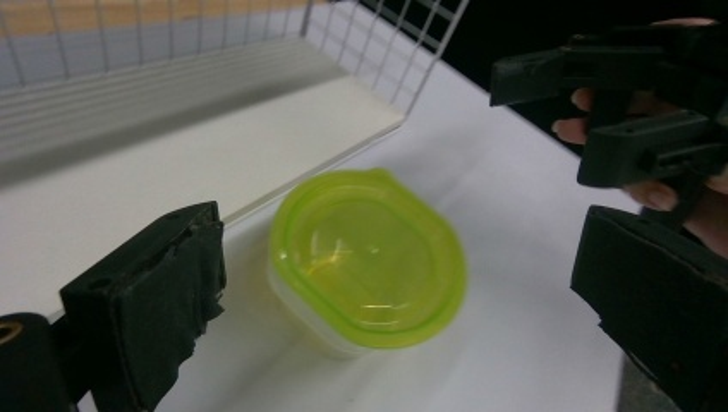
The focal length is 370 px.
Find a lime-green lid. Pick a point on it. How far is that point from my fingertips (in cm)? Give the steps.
Where the fingertips would meet: at (395, 230), depth ~ 11.4 cm
Lime-green lid: at (368, 258), depth ~ 19.4 cm
Forward = object depth - fingertip depth = 19.4 - 11.4 = 8.0 cm
Right of the fingertips ~ -0.7 cm
Down from the fingertips ~ 2.0 cm
Distance = sqrt(forward**2 + right**2 + down**2) = sqrt(8.0**2 + (-0.7)**2 + 2.0**2) = 8.3 cm
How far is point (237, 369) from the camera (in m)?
0.190
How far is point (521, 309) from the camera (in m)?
0.282
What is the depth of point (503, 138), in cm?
44.7
